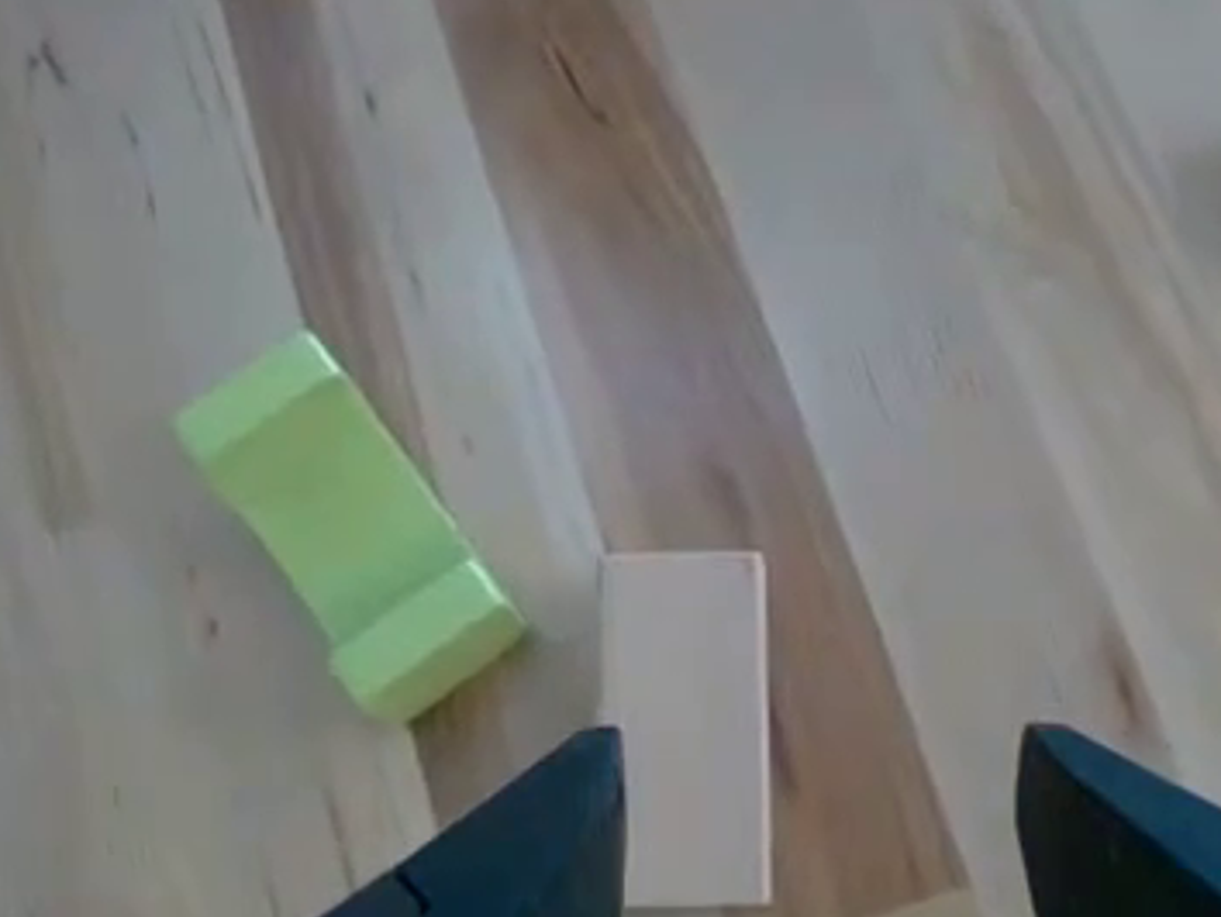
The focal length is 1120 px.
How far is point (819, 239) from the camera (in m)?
0.225
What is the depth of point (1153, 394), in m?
0.218
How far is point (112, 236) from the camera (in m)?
0.225
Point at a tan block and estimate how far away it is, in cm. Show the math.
Pixel: (681, 770)
Edge pixels: (681, 552), (688, 907)
Apparent size = √((688 - 681)² + (907 - 552)²) = 355 px
Real size ≈ 6.2 cm
Depth = focal length · real size / apparent size = 1120 · 6.2 / 355 = 19.6 cm
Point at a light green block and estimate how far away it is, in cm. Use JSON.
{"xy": [350, 525], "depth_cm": 20.0}
